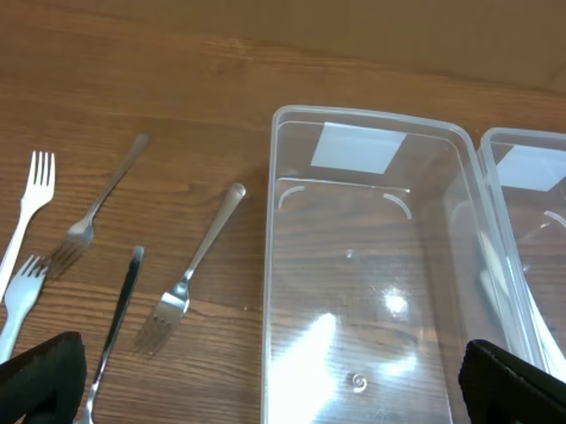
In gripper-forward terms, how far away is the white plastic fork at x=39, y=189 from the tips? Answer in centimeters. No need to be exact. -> around 28 cm
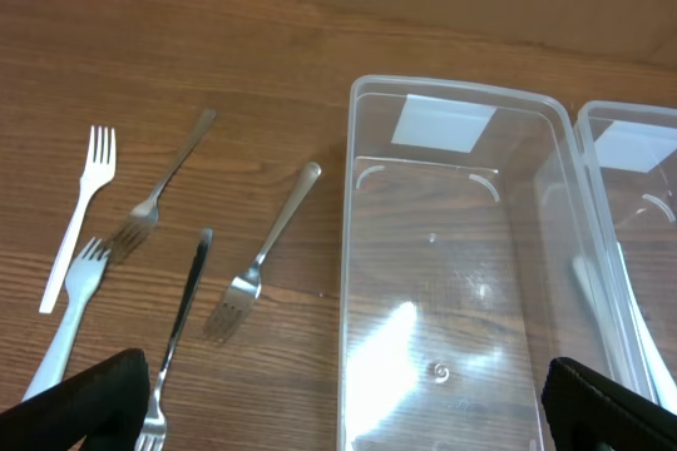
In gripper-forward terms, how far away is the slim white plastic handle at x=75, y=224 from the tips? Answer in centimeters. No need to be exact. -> around 24 cm
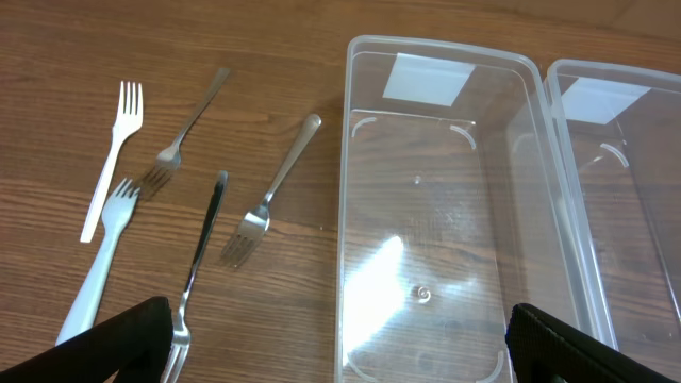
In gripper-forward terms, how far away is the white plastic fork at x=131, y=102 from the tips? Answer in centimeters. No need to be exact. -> around 31 cm
